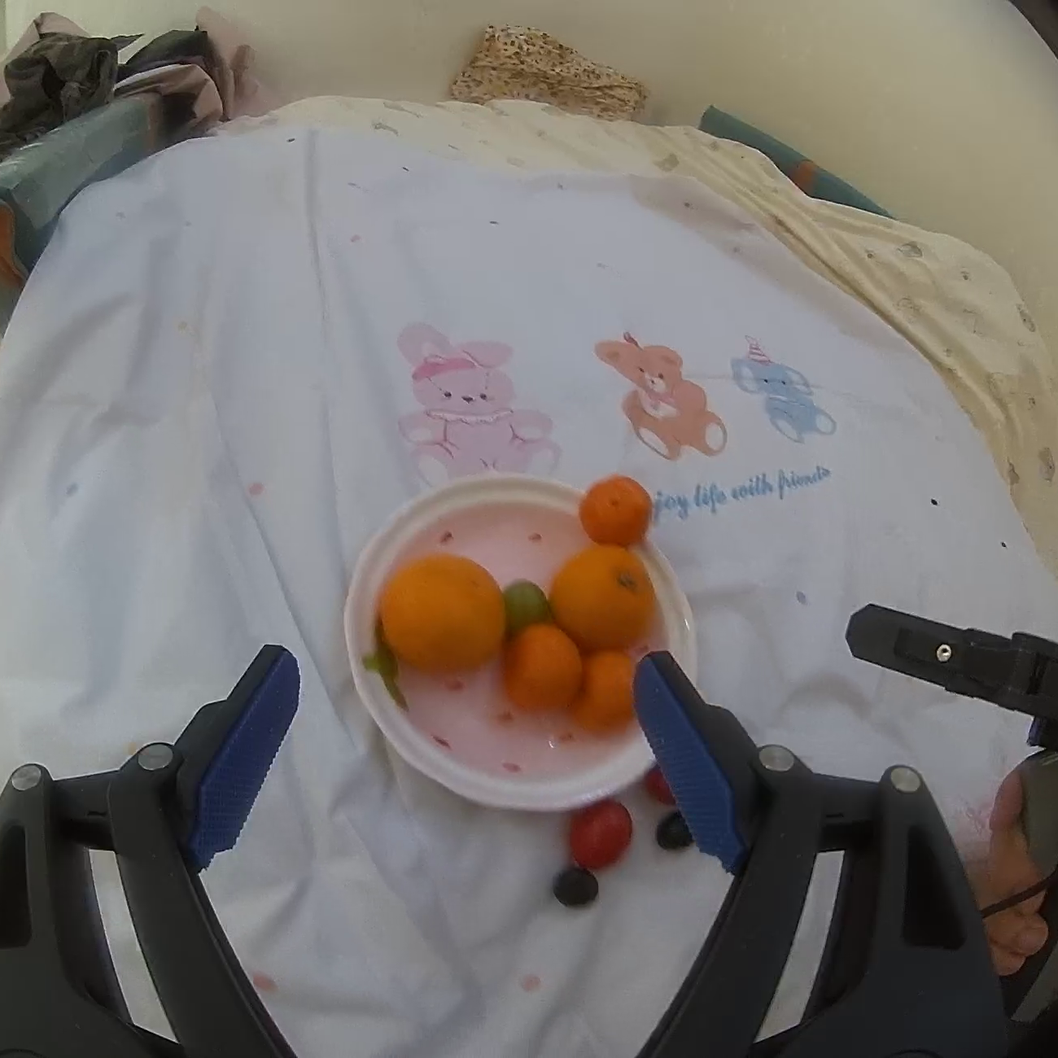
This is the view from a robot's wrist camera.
Q1. How far should the jaws open to grab the small orange at (x=540, y=662)?
A1. Roughly 40 mm.

Q2. What's the camera's distance to the small dark fruit at (x=576, y=887)?
A2. It's roughly 195 mm from the lens.

Q3. What is the direct line distance between the white cloth at (x=187, y=456) and the small orange at (x=540, y=662)?
A3. Straight line: 247 mm.

